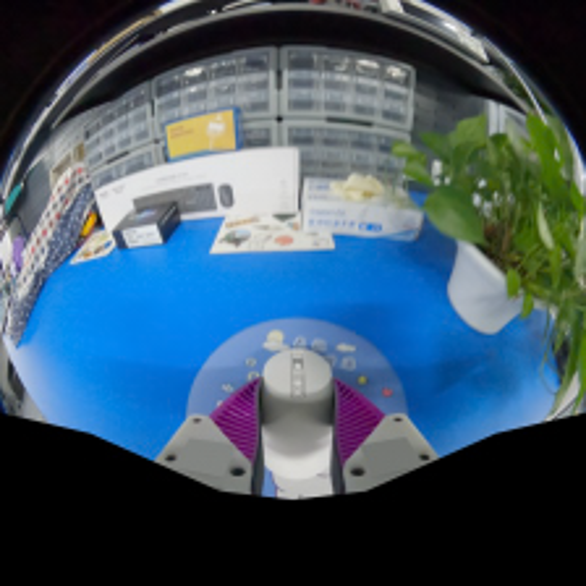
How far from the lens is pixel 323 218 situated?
37.5 cm

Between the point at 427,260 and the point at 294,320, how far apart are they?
265mm

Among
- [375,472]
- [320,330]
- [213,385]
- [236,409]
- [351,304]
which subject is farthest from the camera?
[351,304]

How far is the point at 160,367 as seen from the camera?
0.722 feet

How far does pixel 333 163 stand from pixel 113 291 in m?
0.501

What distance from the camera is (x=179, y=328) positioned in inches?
10.23

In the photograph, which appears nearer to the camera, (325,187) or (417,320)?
(417,320)

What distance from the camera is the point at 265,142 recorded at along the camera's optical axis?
0.394m

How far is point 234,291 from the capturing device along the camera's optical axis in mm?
302

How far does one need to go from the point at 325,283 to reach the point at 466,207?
20.8 centimetres

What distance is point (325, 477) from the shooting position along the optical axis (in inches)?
5.65

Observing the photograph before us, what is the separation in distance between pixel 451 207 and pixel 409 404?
8.02 inches

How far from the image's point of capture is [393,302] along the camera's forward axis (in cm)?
28.6

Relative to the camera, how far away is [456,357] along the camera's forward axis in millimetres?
221

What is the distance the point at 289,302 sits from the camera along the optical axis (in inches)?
11.36

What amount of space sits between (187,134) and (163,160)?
130 millimetres

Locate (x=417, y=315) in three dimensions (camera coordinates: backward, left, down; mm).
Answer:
(-269, -163, 30)

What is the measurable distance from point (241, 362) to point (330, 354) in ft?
0.305

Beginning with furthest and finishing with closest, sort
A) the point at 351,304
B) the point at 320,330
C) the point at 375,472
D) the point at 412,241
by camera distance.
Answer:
the point at 412,241
the point at 351,304
the point at 320,330
the point at 375,472

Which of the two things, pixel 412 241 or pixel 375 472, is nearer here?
pixel 375 472

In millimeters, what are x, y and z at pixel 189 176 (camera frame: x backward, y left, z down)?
(-383, 208, -232)

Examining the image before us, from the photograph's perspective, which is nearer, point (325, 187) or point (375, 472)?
point (375, 472)

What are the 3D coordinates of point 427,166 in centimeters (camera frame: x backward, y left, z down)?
(-53.3, -41.4, -38.9)
